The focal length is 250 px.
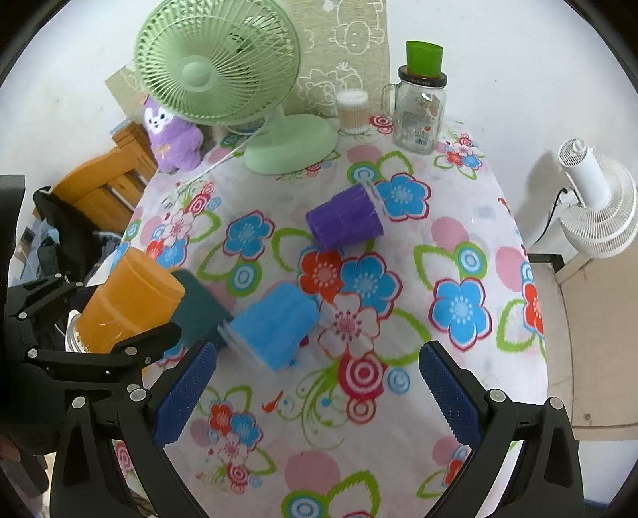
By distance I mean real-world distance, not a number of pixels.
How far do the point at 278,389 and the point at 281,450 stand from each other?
7.0 cm

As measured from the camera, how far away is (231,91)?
208 millimetres

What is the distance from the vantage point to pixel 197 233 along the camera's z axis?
0.354 m

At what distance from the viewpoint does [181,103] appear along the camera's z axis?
226 millimetres

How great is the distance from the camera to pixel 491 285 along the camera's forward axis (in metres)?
0.243

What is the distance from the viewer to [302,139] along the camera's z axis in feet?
1.237

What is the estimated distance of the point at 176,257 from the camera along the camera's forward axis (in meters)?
0.341

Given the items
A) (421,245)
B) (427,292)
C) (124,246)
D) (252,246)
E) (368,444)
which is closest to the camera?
(368,444)

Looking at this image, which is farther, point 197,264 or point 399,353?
point 197,264

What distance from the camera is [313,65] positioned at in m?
0.332

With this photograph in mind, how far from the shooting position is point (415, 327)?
242mm

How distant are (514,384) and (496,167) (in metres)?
0.565

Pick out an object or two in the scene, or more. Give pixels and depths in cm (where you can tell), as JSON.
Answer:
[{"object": "green fan", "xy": [217, 67]}, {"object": "purple plush toy", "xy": [171, 135], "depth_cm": 36.4}, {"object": "dark teal cup", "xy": [197, 310], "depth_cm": 23.7}, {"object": "blue cup", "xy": [275, 326], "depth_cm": 20.9}, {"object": "purple cup", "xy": [345, 219], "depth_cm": 24.8}, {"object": "glass jar", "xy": [418, 115]}]

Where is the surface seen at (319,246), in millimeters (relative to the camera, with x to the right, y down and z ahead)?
(3, -29, 267)

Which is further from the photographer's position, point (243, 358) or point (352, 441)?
point (243, 358)

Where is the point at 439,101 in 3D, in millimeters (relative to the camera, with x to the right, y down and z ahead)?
(177, -247, 258)

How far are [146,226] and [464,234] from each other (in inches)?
21.30

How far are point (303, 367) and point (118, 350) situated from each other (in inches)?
7.34
